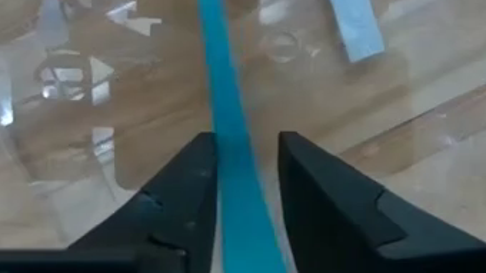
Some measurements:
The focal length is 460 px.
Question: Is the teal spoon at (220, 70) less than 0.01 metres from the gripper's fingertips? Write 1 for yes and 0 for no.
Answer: 0

